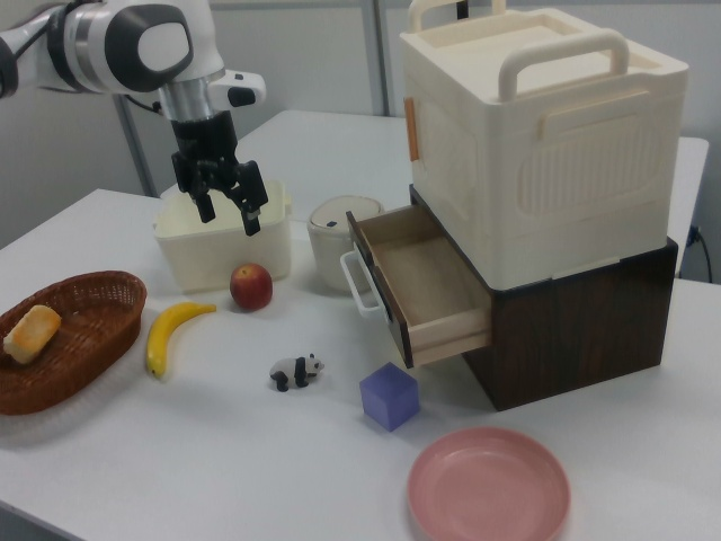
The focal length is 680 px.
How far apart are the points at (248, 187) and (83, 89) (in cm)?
21.7
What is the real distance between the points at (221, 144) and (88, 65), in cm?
18.7
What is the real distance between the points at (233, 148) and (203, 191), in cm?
10.8
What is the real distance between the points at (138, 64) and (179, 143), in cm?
16.0
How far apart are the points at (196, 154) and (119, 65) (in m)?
0.17
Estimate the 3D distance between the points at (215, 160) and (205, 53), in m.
0.14
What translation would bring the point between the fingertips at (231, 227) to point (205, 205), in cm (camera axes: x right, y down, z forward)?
-3.9, -3.1, 1.2
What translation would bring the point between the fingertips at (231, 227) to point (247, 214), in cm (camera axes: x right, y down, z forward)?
3.0, -1.3, -5.1
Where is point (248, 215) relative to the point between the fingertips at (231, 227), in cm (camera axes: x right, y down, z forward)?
3.2, -1.2, -5.1
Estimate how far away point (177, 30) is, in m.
0.74
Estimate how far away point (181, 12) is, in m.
0.76
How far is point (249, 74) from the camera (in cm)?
85.6
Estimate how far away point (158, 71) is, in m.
0.73
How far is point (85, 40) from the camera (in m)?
0.71
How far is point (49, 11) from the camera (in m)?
0.75
